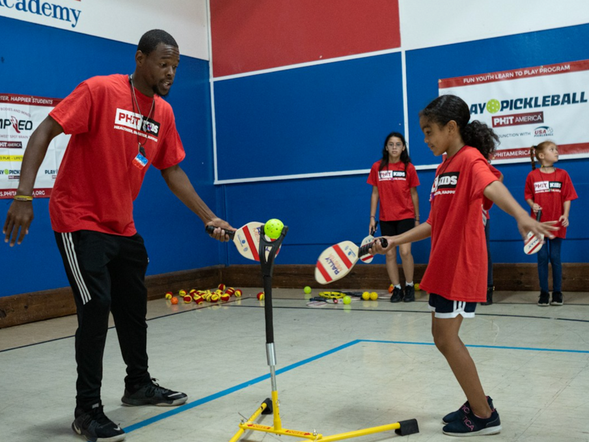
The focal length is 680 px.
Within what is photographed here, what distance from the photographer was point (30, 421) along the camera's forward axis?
12.7ft

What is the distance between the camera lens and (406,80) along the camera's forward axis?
8832 millimetres

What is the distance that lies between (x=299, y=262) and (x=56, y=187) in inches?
249

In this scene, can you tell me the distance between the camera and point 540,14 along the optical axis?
26.5 ft

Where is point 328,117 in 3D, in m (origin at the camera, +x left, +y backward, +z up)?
(-0.48, -9.41, 1.43)

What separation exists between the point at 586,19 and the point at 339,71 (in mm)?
3093

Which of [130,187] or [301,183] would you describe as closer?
[130,187]

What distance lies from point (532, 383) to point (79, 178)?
2.98m

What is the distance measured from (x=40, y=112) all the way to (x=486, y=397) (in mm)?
6066

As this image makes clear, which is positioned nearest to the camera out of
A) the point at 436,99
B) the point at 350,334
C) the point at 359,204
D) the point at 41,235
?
the point at 436,99

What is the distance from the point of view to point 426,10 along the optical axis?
868 centimetres

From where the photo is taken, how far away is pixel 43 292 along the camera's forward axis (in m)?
7.63

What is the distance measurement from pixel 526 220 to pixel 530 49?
5864 mm

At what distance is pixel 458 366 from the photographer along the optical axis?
339 centimetres

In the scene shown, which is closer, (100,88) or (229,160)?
(100,88)

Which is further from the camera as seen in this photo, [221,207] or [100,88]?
[221,207]

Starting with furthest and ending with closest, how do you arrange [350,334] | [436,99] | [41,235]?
[41,235]
[350,334]
[436,99]

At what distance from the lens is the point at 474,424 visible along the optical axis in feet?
11.2

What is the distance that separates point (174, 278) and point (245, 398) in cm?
542

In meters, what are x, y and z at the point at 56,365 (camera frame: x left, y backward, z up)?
(1.86, -5.28, -1.13)

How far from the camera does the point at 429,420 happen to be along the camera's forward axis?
3660 mm

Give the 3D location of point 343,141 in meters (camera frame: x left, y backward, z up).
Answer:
(-0.67, -9.33, 1.09)

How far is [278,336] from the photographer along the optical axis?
6.18 m
